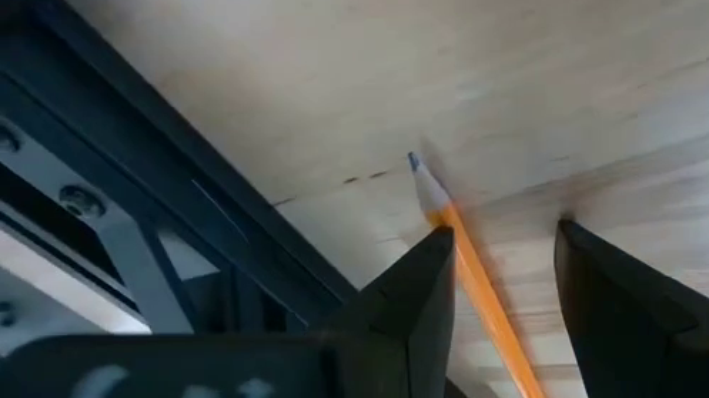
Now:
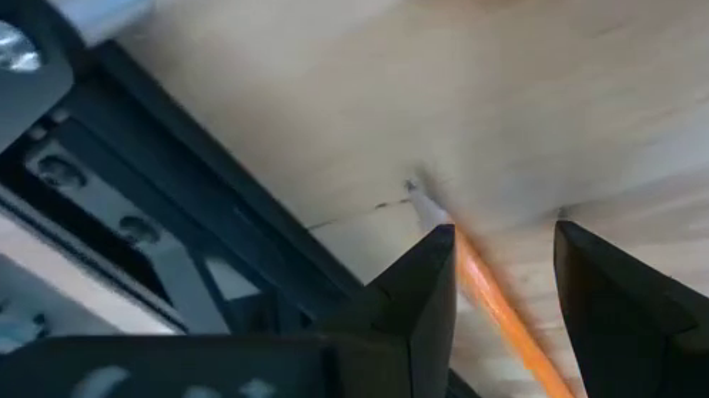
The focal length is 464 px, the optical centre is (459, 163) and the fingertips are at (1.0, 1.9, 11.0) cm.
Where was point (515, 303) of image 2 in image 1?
[492, 285]
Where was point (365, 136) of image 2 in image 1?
[342, 102]
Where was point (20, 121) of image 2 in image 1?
out of view
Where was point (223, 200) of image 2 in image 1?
[179, 170]
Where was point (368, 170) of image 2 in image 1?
[345, 139]
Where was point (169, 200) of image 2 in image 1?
[118, 169]
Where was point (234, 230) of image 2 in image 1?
[191, 203]
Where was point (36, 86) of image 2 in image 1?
out of view
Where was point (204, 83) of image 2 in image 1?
[155, 45]
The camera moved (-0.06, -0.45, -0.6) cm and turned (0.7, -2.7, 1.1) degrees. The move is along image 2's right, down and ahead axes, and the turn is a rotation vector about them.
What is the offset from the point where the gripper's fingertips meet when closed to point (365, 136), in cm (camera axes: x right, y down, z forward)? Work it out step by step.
Same point in image 1: (342, 102)
Lens distortion: small
With the camera's turn undone = (342, 102) rotated by (-0.7, 2.7, -1.1) degrees = (364, 110)
Shift in y = 110 - 136 = -26 px
Pixels from centre = 110 - 163 = -53 px
Depth = (focal length · move down - pixels from centre · move ahead) / shift = (464 · (-0.45) - (-53) · (-0.6)) / (-26) = (-208.8 - 31.8) / (-26) = -240.6 / (-26) = 9.3 cm
Right of the camera = (x - centre x) · depth / focal length = (365 - 459) · 9.3 / 464 = -1.9 cm
Down from the camera = (y - centre y) · depth / focal length = (136 - 163) · 9.3 / 464 = -0.5 cm
Offset = (right, down, depth) - fingertips = (-1.9, -0.5, 9.3) - (1.0, 1.9, 11.0) = (-2.9, -2.4, -1.7) cm
Is that point where the fingertips would close? no
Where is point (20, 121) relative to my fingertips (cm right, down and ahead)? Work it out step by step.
Same point in image 1: out of view, so can't triangulate
Estimated depth ≈ 10.2 cm
Right of the camera ≈ -9.8 cm
Down from the camera ≈ -0.9 cm
Offset = (right, down, depth) - fingertips = (-9.8, -0.9, 10.2) - (1.0, 1.9, 11.0) = (-10.8, -2.8, -0.8) cm
Is that point where the fingertips would close? no
